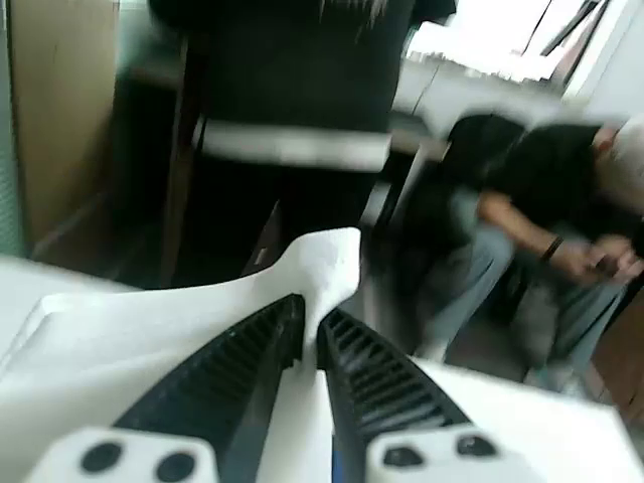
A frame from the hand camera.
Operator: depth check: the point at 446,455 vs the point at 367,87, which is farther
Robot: the point at 367,87
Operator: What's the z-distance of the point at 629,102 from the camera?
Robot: 218.3cm
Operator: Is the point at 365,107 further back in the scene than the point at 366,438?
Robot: yes
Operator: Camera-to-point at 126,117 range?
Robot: 175.0cm
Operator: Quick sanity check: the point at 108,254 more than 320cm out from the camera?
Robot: no
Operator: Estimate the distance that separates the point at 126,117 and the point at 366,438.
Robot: 192.1cm
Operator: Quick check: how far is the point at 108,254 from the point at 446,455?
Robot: 184.8cm
